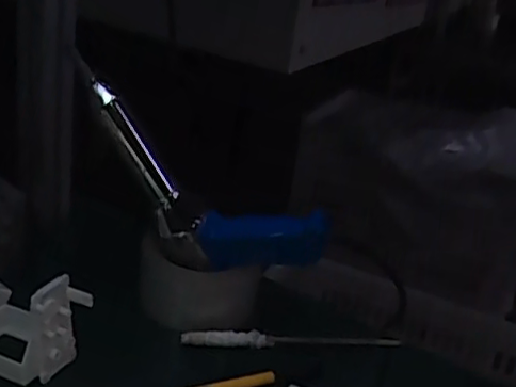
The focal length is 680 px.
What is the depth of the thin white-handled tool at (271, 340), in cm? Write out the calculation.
Opposite edges: (180, 339), (392, 339)
Real size across the view ≈ 18.2 cm
Size in pixels = 392 - 180 = 212 px
Depth = focal length × real size / size in pixels = 680 × 18.2 / 212 = 58.4 cm
